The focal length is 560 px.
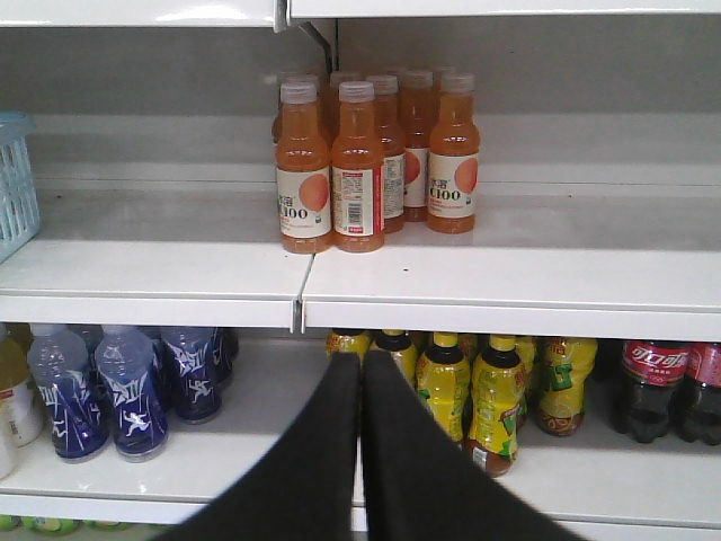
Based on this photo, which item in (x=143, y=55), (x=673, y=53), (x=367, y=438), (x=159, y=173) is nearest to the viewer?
(x=367, y=438)

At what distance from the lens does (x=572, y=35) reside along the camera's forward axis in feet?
2.526

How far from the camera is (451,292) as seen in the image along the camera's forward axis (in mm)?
585

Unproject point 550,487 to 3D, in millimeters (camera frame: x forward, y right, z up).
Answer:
(717, 244, -300)

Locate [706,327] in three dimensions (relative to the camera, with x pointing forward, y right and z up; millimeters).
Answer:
(550, 341, -73)

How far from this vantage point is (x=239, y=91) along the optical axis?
0.835m

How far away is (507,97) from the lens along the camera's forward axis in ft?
2.665

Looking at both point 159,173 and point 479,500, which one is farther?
point 159,173

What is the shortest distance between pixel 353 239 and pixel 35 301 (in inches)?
13.76

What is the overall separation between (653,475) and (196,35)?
2.839ft

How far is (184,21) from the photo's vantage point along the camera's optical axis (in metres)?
0.463

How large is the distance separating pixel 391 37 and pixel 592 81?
0.290 meters

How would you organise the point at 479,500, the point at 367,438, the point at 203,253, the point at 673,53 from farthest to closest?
the point at 673,53
the point at 203,253
the point at 367,438
the point at 479,500

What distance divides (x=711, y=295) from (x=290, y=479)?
62.0 centimetres

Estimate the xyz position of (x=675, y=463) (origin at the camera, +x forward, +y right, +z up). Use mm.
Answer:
(749, 423, -282)

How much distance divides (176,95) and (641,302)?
2.252ft

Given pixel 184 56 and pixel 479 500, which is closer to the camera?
pixel 479 500

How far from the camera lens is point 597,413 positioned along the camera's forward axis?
0.836 m

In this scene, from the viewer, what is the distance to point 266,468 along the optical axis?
0.074 metres

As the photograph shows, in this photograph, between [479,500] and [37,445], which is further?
[37,445]

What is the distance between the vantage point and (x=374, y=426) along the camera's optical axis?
0.088 meters

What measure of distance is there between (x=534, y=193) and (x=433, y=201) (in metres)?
0.216

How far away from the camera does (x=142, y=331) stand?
746 mm
